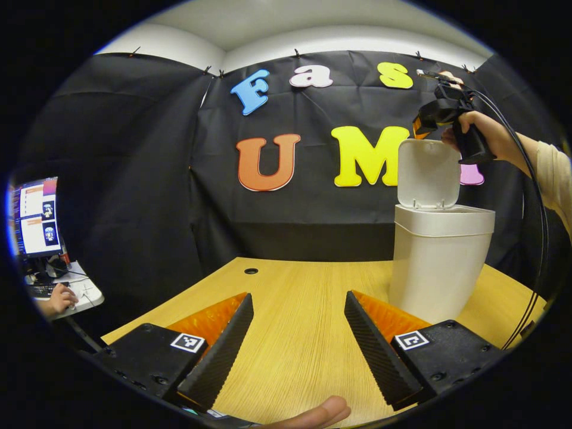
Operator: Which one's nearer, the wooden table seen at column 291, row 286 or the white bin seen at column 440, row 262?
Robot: the white bin
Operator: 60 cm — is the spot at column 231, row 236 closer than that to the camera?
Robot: no
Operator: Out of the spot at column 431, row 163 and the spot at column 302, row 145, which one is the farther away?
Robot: the spot at column 302, row 145
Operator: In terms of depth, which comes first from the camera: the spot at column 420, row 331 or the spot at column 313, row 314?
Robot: the spot at column 420, row 331
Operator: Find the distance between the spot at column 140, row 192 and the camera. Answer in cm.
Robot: about 58 cm
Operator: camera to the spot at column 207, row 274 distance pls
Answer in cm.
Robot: about 83 cm
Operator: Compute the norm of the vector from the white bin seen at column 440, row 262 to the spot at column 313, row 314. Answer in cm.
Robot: about 27 cm
